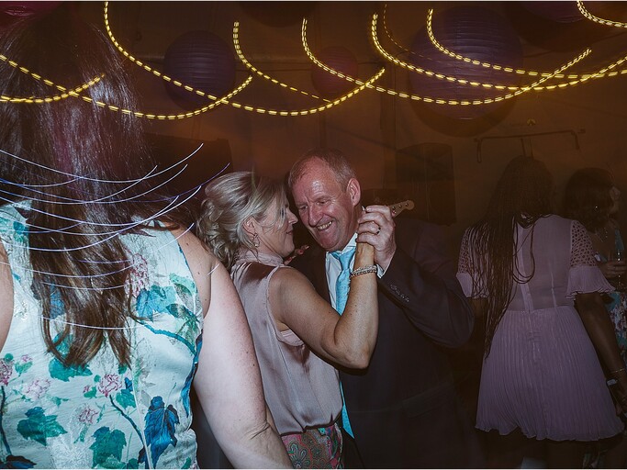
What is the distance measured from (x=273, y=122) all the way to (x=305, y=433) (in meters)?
4.83

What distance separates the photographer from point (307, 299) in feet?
5.54

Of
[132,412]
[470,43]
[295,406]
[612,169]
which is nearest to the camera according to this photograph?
[132,412]

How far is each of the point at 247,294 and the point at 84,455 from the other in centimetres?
99

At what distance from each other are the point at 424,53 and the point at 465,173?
328 centimetres

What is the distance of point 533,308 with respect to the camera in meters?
2.55

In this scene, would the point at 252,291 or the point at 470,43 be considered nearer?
the point at 252,291

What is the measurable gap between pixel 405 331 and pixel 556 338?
1.03 m

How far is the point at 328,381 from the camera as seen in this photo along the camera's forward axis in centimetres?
186

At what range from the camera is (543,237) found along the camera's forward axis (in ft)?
8.29

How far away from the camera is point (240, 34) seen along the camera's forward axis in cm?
587

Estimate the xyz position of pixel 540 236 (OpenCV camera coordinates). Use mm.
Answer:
(1180, 7, 2531)

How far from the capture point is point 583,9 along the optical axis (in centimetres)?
251

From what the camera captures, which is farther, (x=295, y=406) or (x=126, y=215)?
(x=295, y=406)

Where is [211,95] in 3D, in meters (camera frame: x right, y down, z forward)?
(-0.67, -0.91, 3.16)

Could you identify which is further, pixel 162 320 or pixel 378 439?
pixel 378 439

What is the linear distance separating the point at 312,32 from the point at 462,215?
119 inches

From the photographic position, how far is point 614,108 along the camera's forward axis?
212 inches

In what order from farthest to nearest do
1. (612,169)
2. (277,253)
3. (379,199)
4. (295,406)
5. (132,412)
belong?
(612,169) → (379,199) → (277,253) → (295,406) → (132,412)

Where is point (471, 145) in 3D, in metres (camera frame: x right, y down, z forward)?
(1.95, -1.11, 6.01)

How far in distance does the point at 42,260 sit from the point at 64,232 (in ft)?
0.20

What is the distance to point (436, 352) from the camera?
2.05 meters

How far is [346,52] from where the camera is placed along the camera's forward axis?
452 cm
